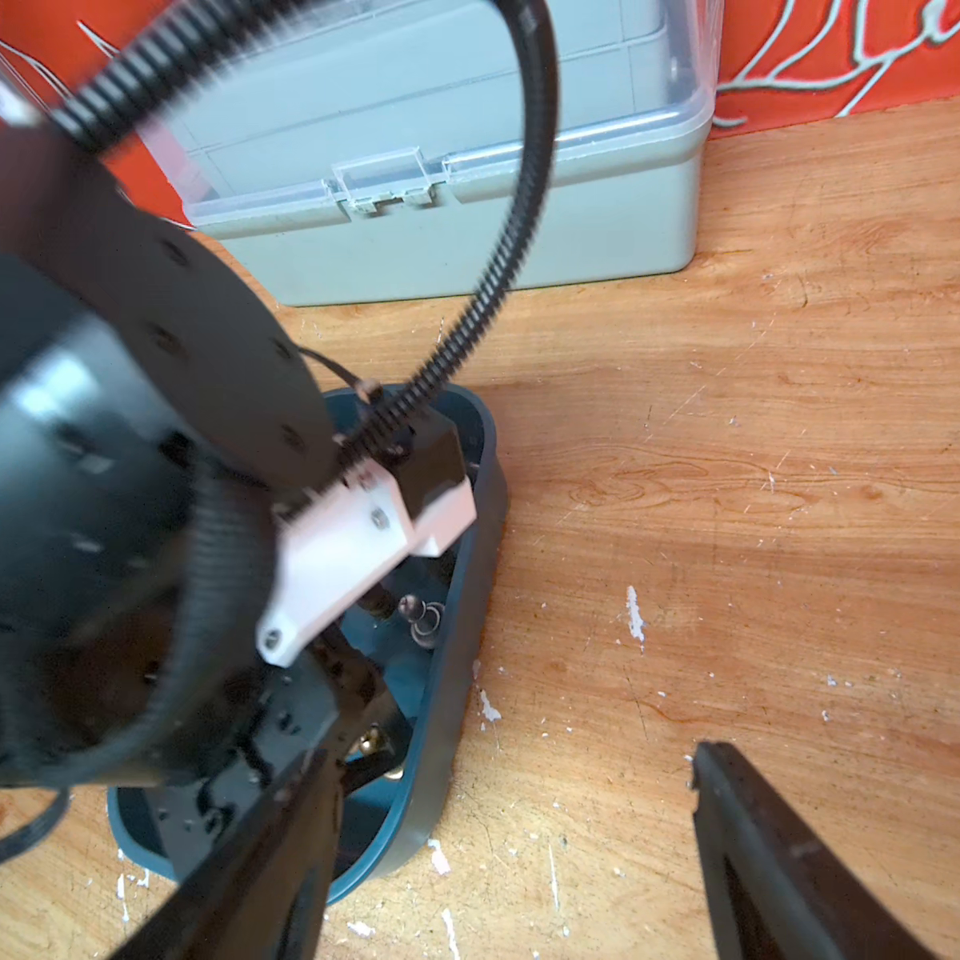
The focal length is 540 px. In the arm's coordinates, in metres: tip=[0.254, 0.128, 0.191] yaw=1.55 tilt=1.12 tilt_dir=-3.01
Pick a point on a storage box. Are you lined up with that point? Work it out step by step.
Storage box: pixel (341, 158)
Going straight down, the gripper lands at: (638, 845)
Error right in the image ≈ -0.150 m
Error up in the image ≈ 0.386 m
Image right, in the arm's axes = (cos(yaw), sin(yaw)) = (cos(1.55), sin(1.55)) = (0.021, 1.000)
Image up, in the arm's axes = (-sin(yaw), cos(yaw)) = (-1.000, 0.021)
Move = error right × image right + error up × image up = -0.150 × (0.021, 1.000) + 0.386 × (-1.000, 0.021) = (-0.389, -0.142) m
Goal = tip + move = (0.254, 0.128) + (-0.389, -0.142) = (-0.135, -0.014) m
Distance to move = √((-0.389)² + (-0.142)²) = 0.414 m
Lined up (within 0.02 m)? 0.414 ≥ 0.02, so no
